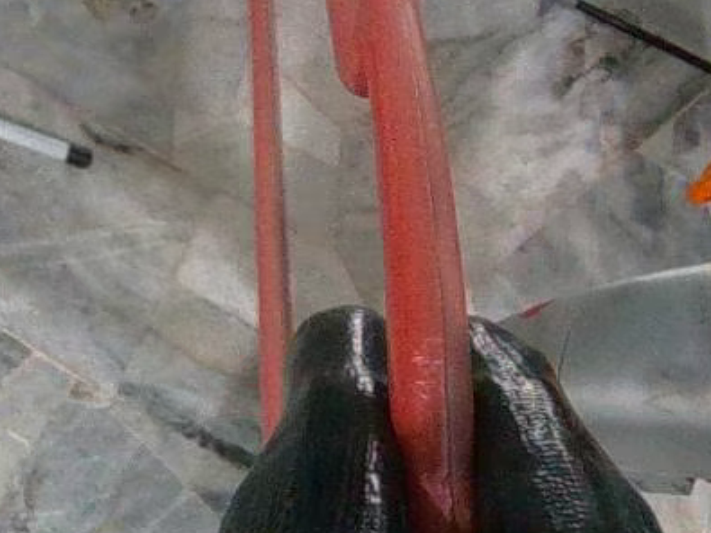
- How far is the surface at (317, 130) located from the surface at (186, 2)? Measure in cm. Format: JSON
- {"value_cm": 29.7}
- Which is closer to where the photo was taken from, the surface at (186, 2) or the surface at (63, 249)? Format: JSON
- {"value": "surface at (63, 249)"}
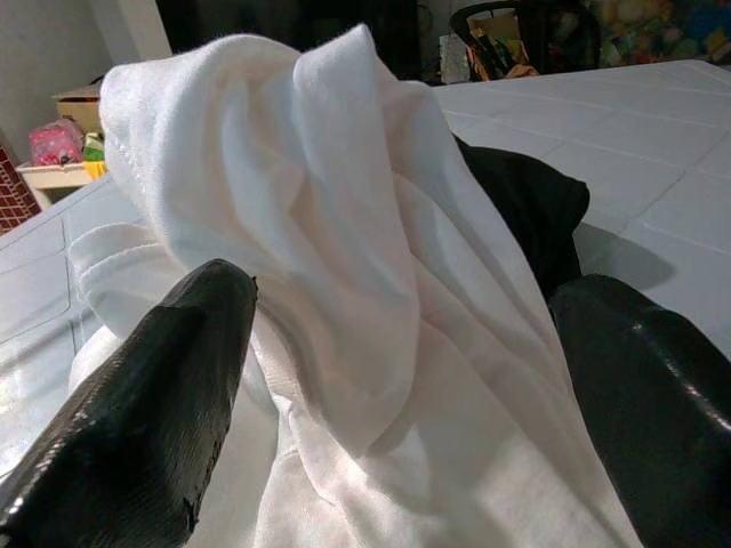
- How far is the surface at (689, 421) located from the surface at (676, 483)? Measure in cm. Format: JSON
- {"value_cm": 1.0}
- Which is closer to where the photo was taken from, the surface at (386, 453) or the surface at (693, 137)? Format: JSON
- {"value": "surface at (386, 453)"}
